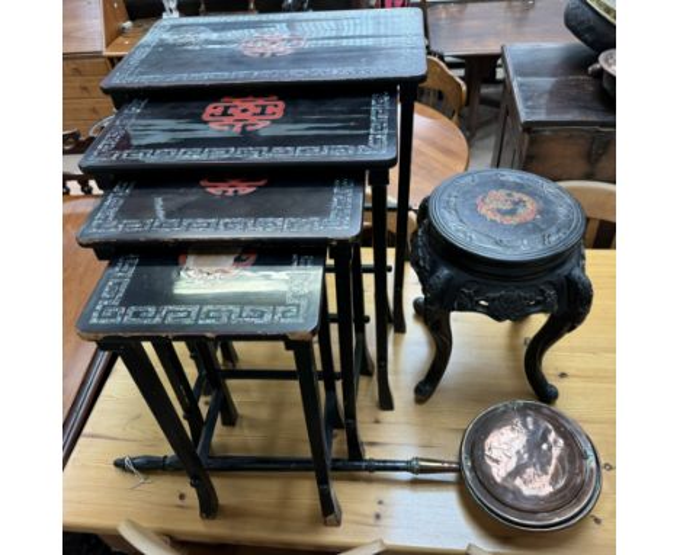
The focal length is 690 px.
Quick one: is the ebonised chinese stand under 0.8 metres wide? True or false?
true
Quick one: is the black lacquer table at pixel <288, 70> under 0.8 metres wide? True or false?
true
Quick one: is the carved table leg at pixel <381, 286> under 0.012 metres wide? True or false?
false
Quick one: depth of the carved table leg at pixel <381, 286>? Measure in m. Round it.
The camera is 1.5 metres from the carved table leg at pixel <381, 286>.
